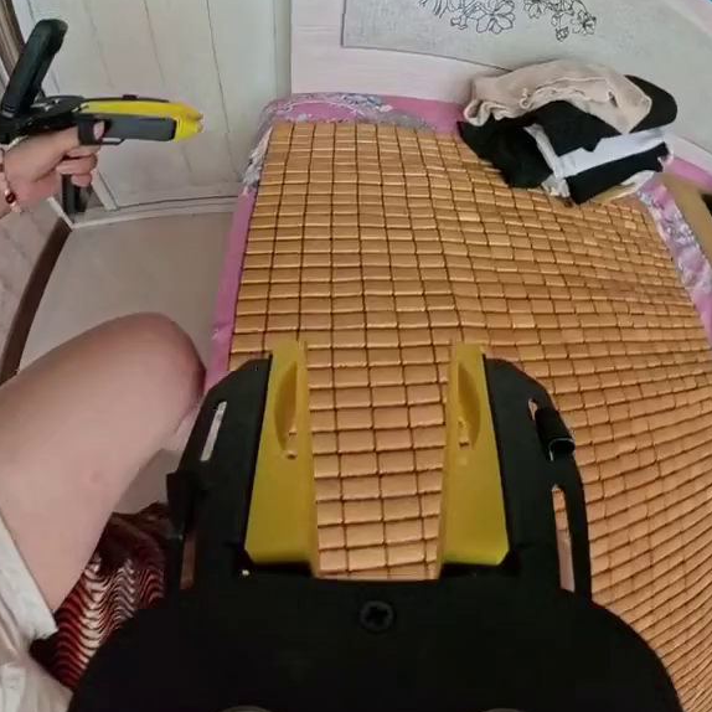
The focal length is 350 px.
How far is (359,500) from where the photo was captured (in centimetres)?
36.5

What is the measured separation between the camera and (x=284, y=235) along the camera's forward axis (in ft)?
1.679

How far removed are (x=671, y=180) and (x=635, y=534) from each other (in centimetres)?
108.1

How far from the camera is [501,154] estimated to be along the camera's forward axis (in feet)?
1.941

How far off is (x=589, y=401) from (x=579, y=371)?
0.156ft

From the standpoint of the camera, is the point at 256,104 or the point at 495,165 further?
the point at 256,104

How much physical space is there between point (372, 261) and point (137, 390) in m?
0.359

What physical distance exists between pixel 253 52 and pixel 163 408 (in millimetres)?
951

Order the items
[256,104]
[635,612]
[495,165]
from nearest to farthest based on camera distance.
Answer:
[635,612]
[495,165]
[256,104]

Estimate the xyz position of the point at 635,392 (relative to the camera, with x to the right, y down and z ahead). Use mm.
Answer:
(446, 63, 446)

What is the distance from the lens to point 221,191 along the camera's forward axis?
122.3 cm

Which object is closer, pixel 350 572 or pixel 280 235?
pixel 350 572

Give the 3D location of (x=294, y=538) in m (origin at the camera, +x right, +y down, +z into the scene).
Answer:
(-0.012, 0.036, 0.063)

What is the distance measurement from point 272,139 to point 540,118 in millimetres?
524

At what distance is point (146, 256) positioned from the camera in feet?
3.958

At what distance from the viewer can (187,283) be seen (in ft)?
3.851

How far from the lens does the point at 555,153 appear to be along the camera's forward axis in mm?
505

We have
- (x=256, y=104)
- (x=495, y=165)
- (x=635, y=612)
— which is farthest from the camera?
(x=256, y=104)

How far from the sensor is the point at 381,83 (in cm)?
68.4

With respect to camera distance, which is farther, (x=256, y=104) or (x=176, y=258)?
(x=176, y=258)

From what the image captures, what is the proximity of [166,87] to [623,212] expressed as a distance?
1.316m

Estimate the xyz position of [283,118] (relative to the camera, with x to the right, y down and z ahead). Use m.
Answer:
(-0.165, -0.509, 0.643)

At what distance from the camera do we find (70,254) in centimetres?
119.1
